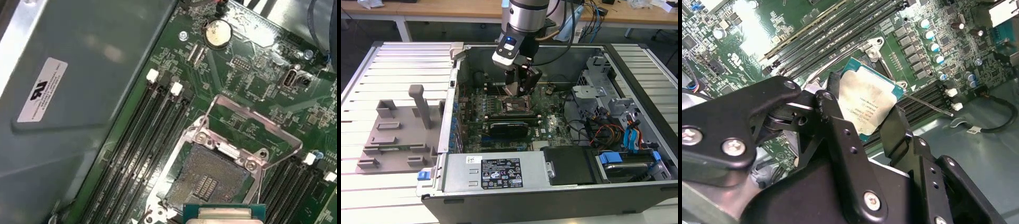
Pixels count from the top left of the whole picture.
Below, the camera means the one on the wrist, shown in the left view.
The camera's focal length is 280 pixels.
### Width of the round silver battery at (218, 32) greater than 40 mm?
(A) Yes (B) No
B

### Which has the larger depth value, the white sticker at (43, 90) or the open socket at (212, 177)?
(A) the open socket (B) the white sticker
A

